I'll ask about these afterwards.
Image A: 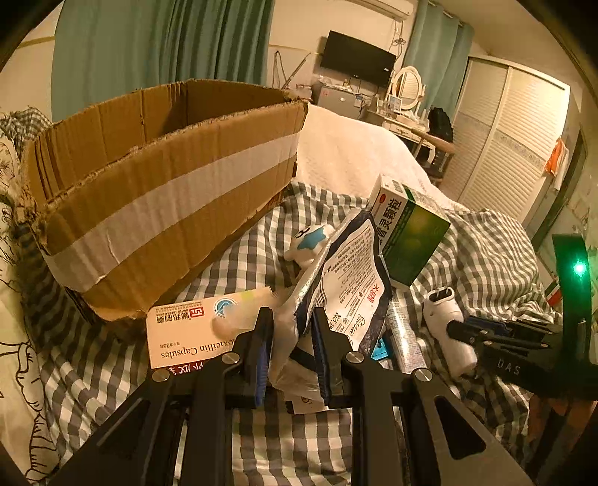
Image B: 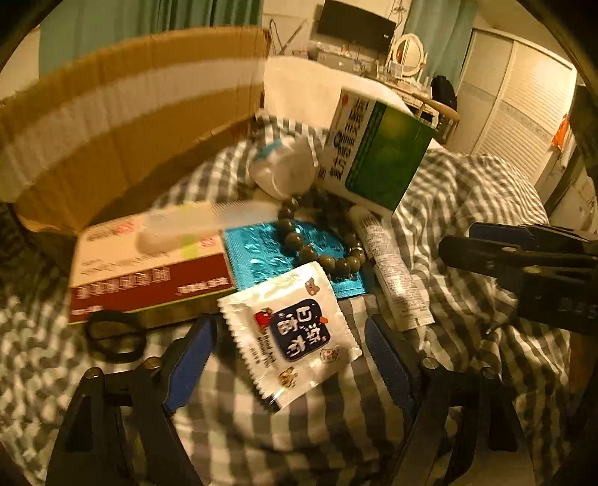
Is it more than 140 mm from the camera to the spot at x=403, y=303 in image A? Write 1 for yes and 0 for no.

1

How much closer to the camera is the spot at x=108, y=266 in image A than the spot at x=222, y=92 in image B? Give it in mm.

69 mm

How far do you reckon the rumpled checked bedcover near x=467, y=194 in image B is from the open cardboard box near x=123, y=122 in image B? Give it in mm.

323 mm

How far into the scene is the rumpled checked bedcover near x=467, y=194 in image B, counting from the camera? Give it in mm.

198 mm

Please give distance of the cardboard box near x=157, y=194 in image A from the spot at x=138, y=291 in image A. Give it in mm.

63 mm

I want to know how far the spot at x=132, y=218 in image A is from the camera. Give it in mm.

97 mm

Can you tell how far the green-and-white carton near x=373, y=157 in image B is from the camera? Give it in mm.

152 mm

